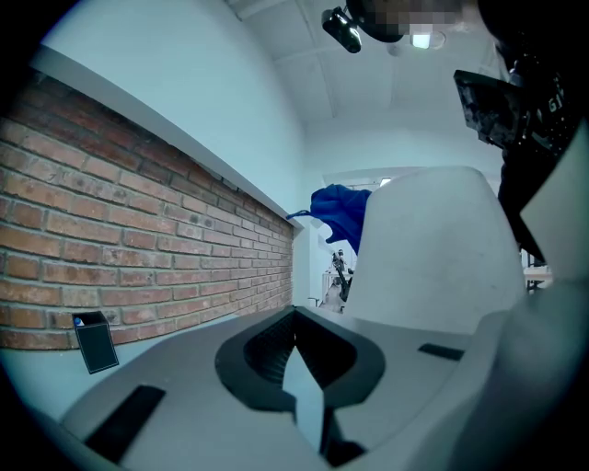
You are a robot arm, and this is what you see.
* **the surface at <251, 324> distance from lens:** 76mm.
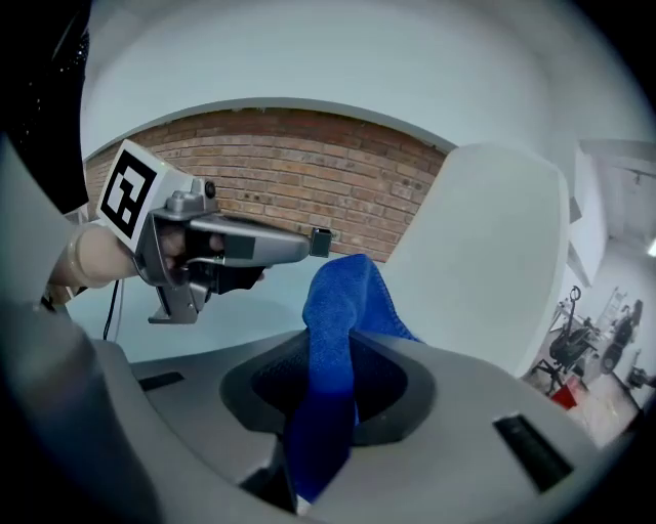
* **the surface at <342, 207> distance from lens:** 756mm.
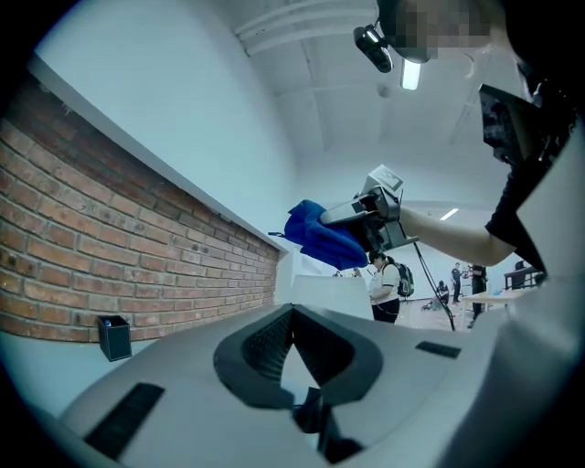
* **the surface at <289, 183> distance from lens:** 1771mm.
